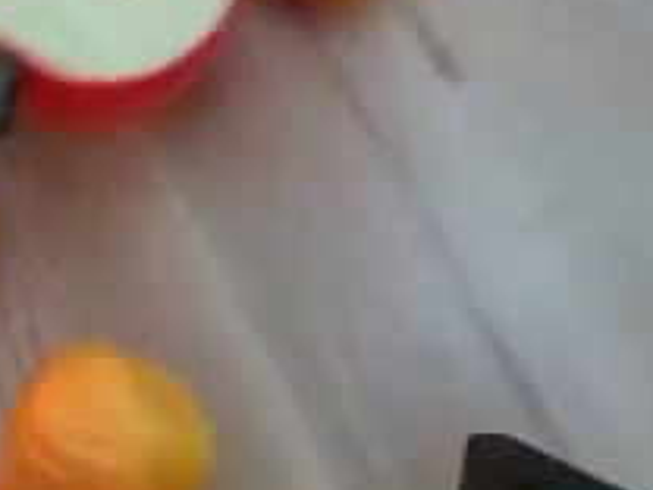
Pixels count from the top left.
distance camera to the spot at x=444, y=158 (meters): 0.178
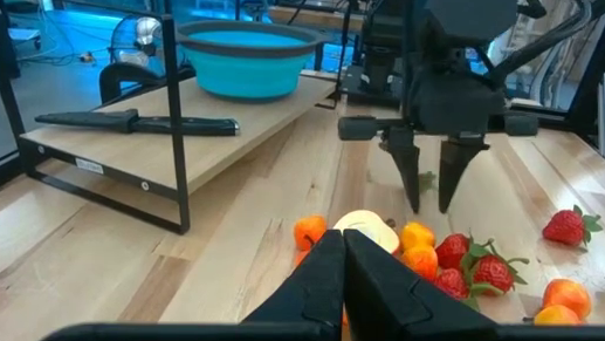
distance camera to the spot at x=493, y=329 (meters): 0.035
